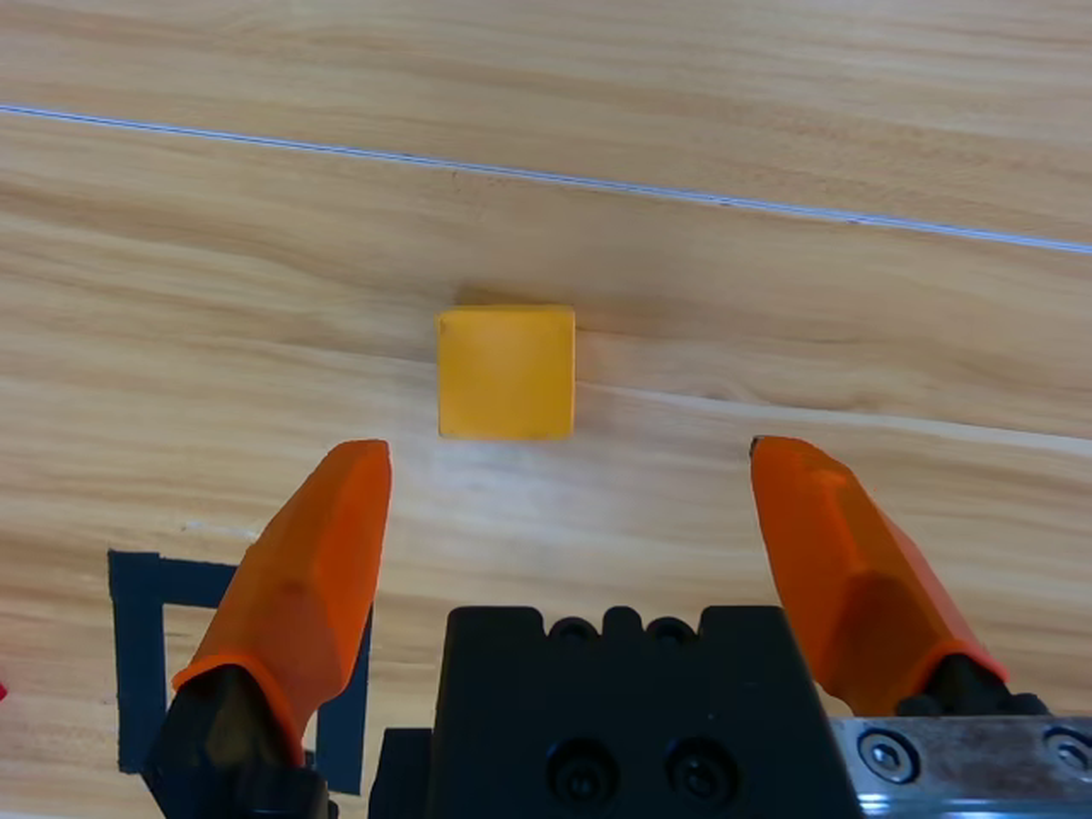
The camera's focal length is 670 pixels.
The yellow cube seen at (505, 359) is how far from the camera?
20 cm
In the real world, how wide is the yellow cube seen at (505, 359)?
4 cm
